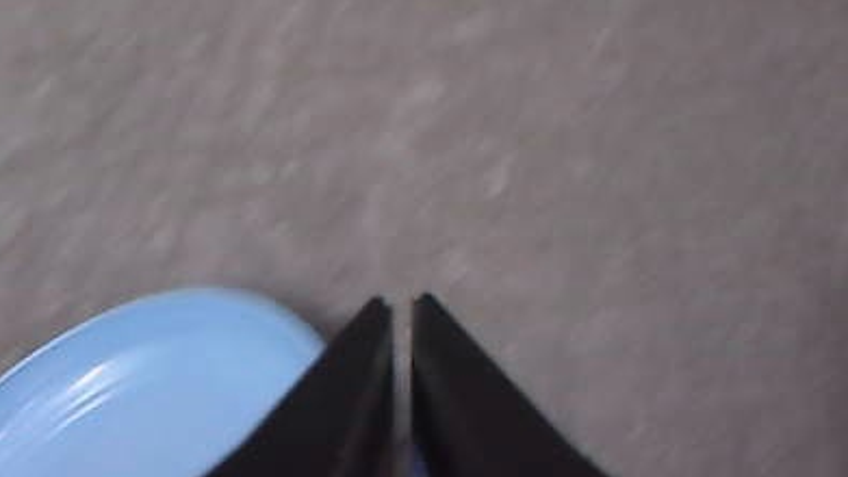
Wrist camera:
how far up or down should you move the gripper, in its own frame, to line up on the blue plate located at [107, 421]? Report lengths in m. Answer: down: 0.181 m
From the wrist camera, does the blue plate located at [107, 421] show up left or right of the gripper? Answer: left
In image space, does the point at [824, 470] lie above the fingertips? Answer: no
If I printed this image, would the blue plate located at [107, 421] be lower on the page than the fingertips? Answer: yes
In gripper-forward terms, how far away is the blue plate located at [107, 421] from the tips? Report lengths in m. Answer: about 0.201 m
